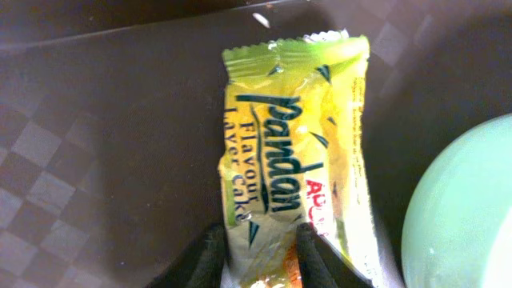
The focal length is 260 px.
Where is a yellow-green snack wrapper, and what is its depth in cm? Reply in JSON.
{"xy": [292, 165], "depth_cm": 8.4}
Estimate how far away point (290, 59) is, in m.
0.08
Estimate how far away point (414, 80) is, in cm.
10.0
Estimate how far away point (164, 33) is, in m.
0.09
